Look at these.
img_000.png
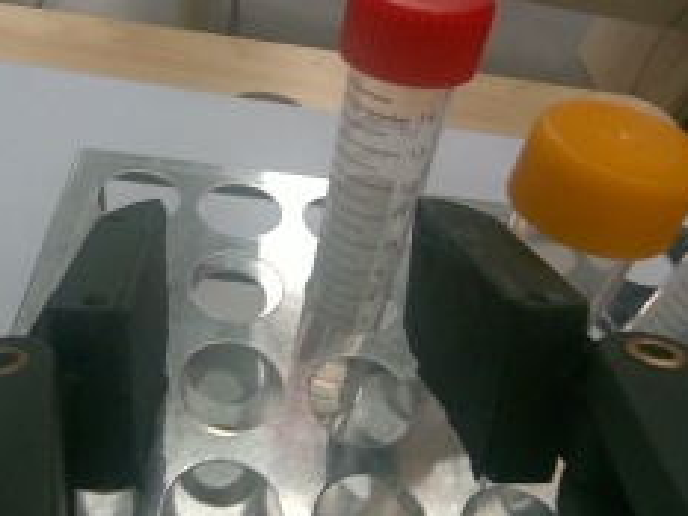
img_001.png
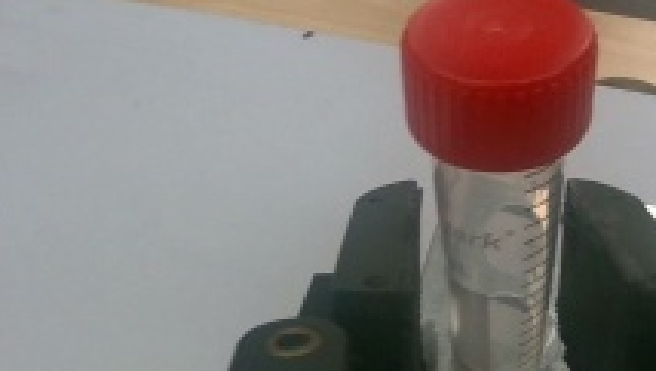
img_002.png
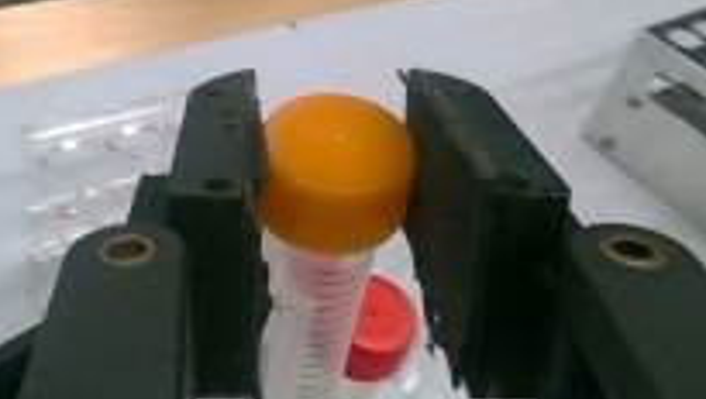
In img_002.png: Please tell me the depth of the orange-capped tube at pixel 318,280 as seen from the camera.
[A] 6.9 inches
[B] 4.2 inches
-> [B]
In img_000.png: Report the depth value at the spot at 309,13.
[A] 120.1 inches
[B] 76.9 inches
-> [B]
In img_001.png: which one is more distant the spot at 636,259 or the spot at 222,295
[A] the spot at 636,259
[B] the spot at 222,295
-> [B]
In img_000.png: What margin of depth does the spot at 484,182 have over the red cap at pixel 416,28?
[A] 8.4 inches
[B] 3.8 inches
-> [A]
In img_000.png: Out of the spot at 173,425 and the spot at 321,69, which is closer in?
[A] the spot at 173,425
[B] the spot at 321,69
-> [A]
